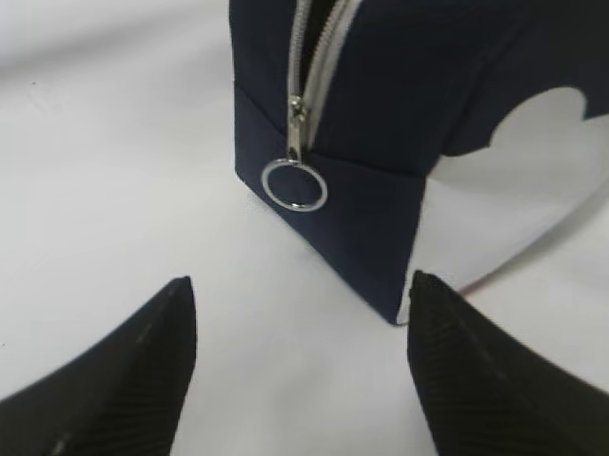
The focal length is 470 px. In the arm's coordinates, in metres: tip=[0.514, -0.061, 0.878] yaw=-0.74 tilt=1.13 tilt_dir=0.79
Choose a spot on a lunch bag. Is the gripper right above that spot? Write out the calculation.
Lunch bag: at (423, 135)
Spot straight below the gripper: (271, 439)
Gap right in the picture ≈ 0.045 m
Gap up in the picture ≈ 0.069 m
Picture right, in the arm's axes = (cos(yaw), sin(yaw)) = (cos(-0.74), sin(-0.74)) = (0.738, -0.674)
Picture up, in the arm's axes = (-sin(yaw), cos(yaw)) = (0.674, 0.738)
Move = gap right × picture right + gap up × picture up = 0.045 × (0.738, -0.674) + 0.069 × (0.674, 0.738) = (0.080, 0.021) m
New position = tip + move = (0.514, -0.061) + (0.080, 0.021) = (0.594, -0.040) m
Distance to move = √(0.080² + 0.021²) = 0.083 m
Lined up (within 0.02 m)? 0.083 ≥ 0.02, so no
